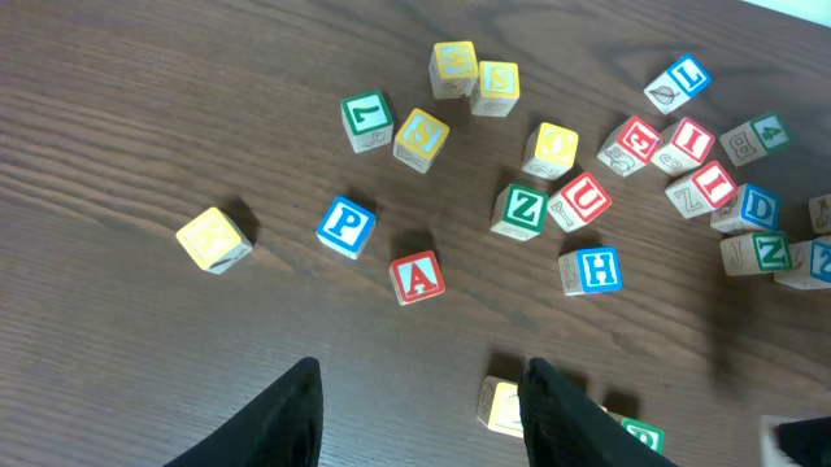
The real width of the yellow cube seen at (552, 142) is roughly 1.5 inches.
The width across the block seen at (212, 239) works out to 1.3 inches.
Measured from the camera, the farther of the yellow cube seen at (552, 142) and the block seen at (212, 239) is the yellow cube.
